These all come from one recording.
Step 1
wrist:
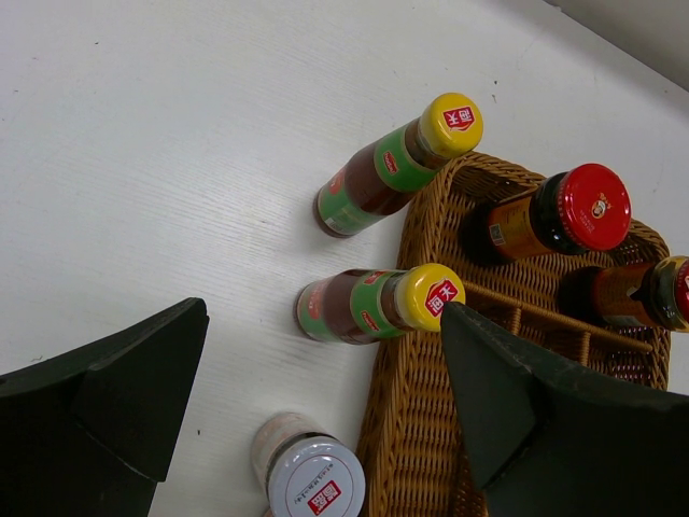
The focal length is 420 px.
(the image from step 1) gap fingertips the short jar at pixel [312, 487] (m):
0.17
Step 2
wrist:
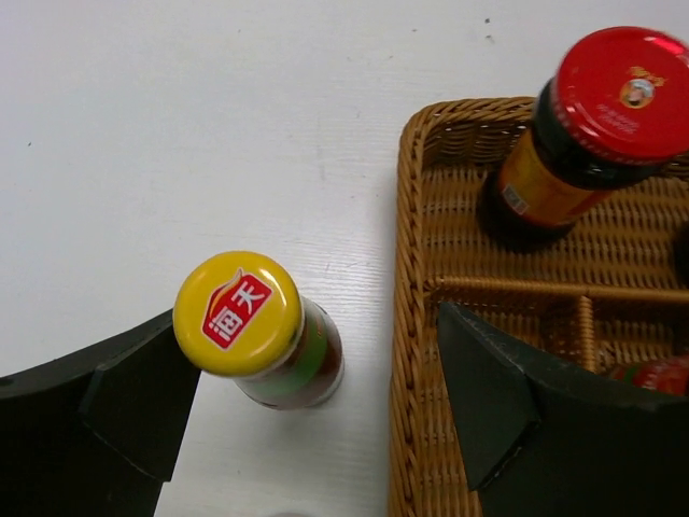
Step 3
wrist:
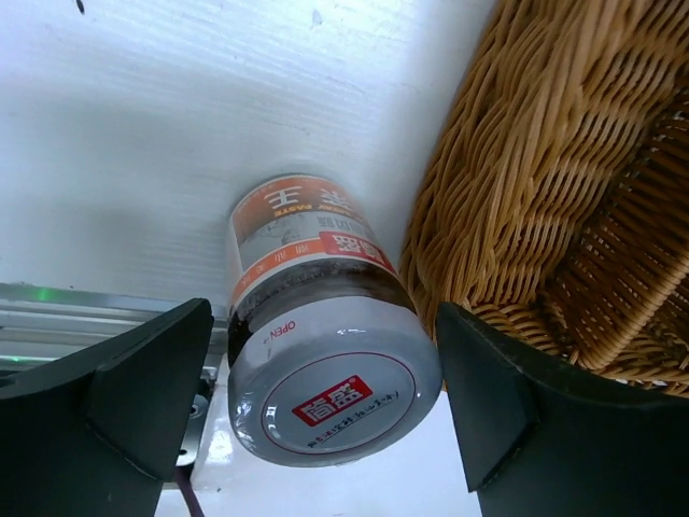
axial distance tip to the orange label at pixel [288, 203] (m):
0.03
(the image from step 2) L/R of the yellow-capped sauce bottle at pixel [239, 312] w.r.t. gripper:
left
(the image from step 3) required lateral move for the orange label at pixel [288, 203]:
left
